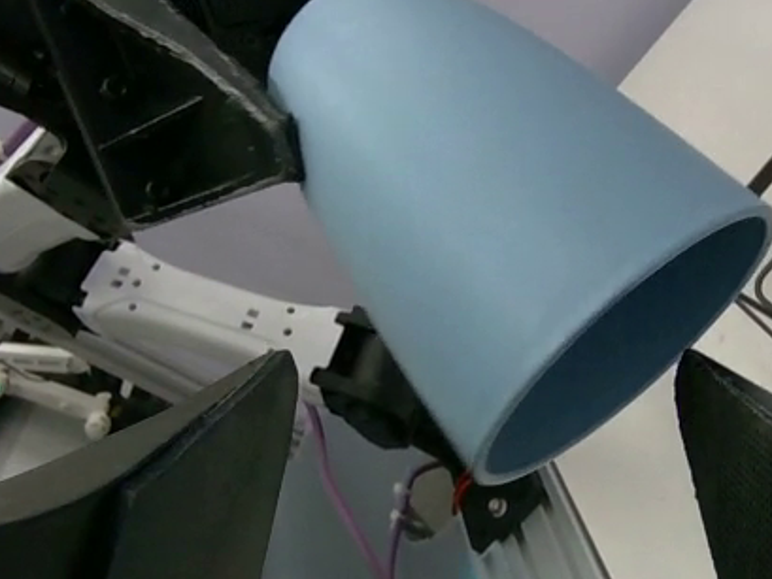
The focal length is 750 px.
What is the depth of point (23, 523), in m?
0.068
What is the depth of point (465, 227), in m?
0.123
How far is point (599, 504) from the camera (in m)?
0.479
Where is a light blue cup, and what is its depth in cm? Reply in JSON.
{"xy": [538, 246], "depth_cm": 11.5}
